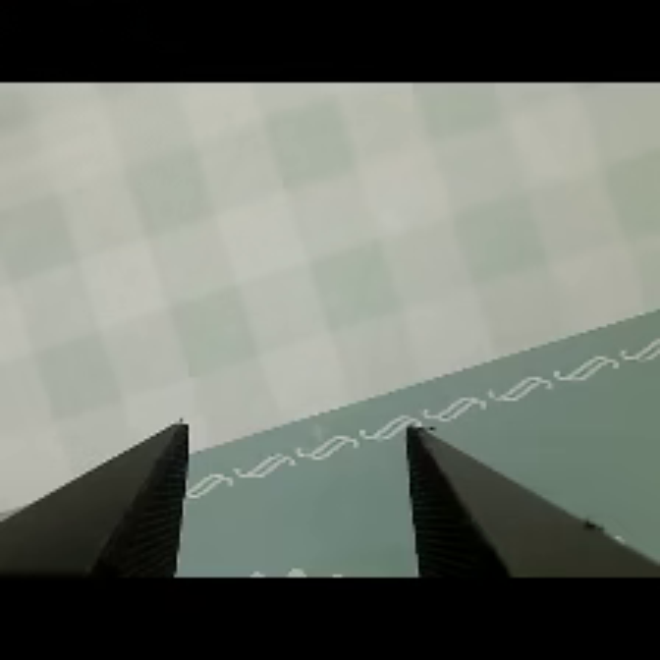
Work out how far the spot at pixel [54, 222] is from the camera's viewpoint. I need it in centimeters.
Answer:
around 38.0 cm
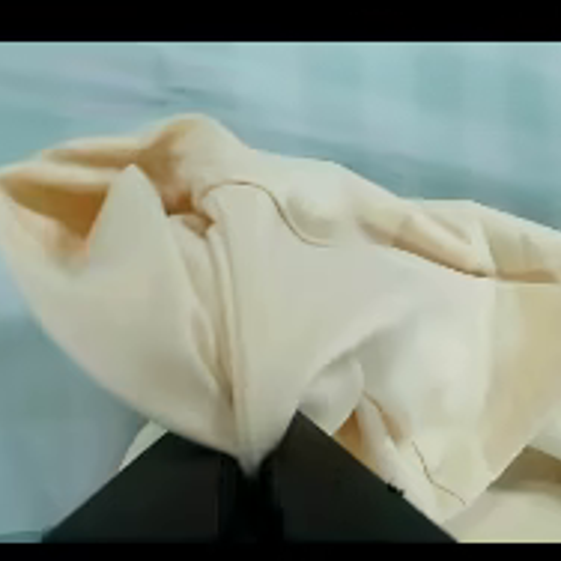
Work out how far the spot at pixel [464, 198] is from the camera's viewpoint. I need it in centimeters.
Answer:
around 40.4 cm
